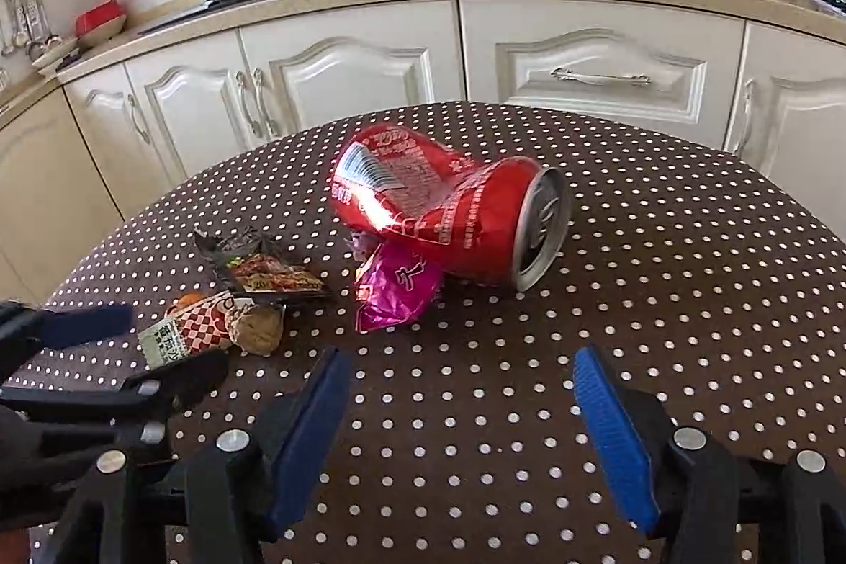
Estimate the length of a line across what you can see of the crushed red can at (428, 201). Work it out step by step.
True size ~ 11.2 cm
Edge pixels: (330, 177), (566, 236)
Apparent size = sqrt((566 - 330)**2 + (236 - 177)**2) = 243 px
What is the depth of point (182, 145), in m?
0.879
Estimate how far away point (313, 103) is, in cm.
72.4
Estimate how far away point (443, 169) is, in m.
0.203
